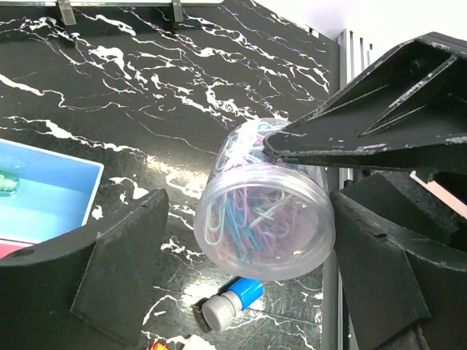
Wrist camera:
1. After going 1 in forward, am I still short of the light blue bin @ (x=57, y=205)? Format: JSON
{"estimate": true}
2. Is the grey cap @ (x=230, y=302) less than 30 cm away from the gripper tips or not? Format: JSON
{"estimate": true}
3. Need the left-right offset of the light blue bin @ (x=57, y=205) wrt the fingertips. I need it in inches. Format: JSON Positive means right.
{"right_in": -7.4}
